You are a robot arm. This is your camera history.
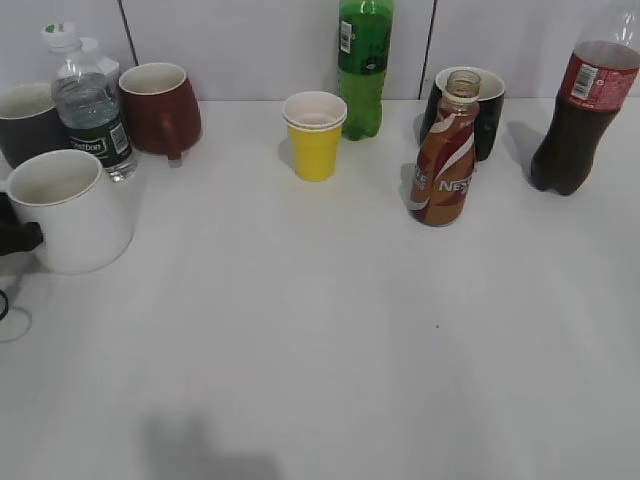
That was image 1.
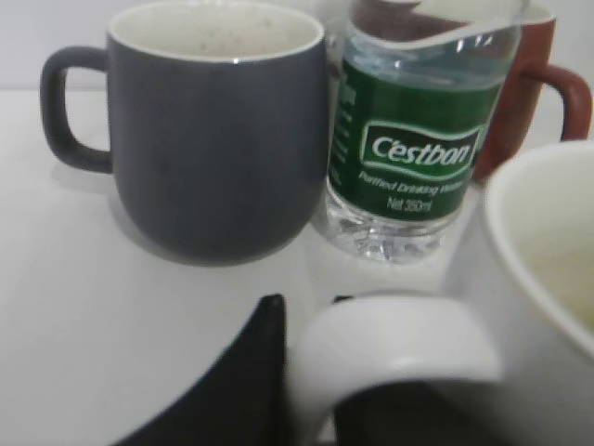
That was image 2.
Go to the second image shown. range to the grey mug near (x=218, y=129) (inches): 5.8
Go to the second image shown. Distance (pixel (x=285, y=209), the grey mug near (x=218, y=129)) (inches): 1.8
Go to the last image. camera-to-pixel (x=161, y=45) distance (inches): 7.5
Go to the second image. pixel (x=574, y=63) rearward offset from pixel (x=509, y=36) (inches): 8.8
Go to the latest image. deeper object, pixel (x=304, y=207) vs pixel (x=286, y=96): pixel (x=304, y=207)
